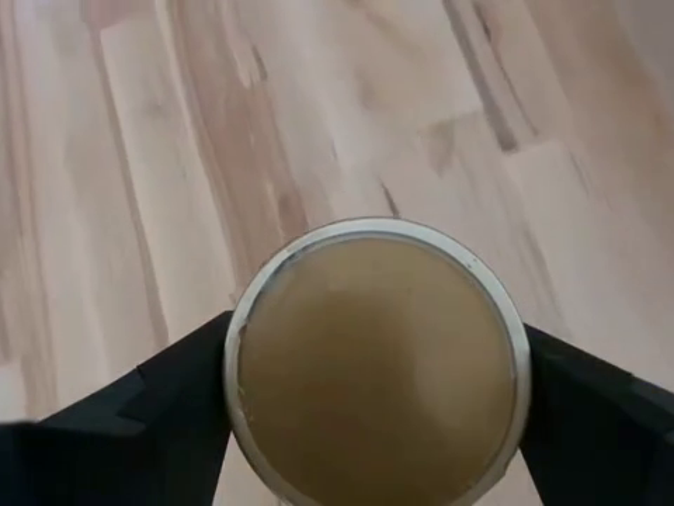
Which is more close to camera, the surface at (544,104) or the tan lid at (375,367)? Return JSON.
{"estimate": "tan lid at (375,367)"}
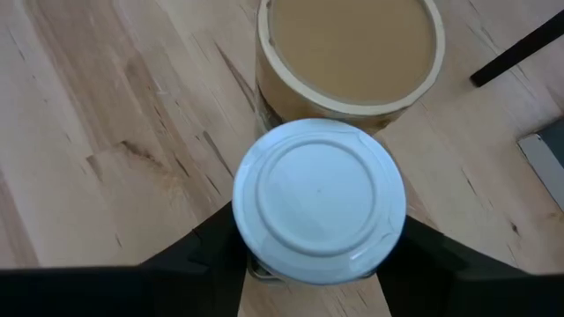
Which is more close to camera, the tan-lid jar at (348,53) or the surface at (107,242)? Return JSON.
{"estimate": "tan-lid jar at (348,53)"}
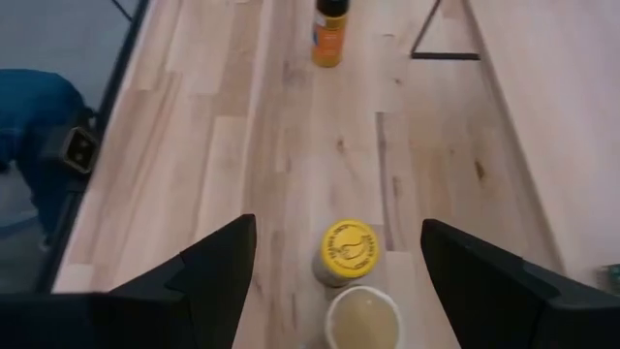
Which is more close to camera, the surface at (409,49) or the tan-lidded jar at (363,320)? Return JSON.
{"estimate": "tan-lidded jar at (363,320)"}
